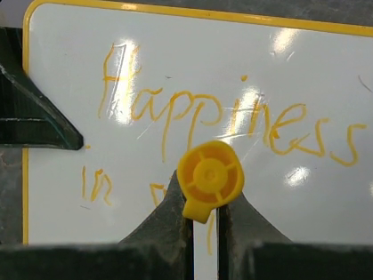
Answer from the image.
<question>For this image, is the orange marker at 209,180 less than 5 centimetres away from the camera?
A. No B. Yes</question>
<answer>A. No</answer>
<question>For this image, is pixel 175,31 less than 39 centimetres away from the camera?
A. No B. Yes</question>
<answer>B. Yes</answer>
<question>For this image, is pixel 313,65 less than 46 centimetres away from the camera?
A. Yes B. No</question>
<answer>A. Yes</answer>
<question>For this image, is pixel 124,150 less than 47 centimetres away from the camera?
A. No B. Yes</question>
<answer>B. Yes</answer>
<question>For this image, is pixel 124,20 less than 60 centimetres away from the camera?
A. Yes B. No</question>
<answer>A. Yes</answer>
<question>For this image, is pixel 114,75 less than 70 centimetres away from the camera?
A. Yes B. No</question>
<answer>A. Yes</answer>
